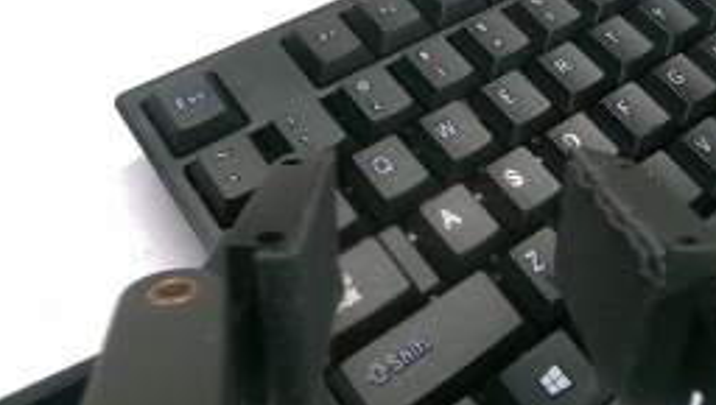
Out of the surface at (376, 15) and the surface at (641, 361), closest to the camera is the surface at (641, 361).
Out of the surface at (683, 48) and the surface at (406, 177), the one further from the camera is the surface at (683, 48).
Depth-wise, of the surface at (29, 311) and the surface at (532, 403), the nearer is the surface at (532, 403).
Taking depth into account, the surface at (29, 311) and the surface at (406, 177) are 88 mm apart.
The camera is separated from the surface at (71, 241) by 147 mm.
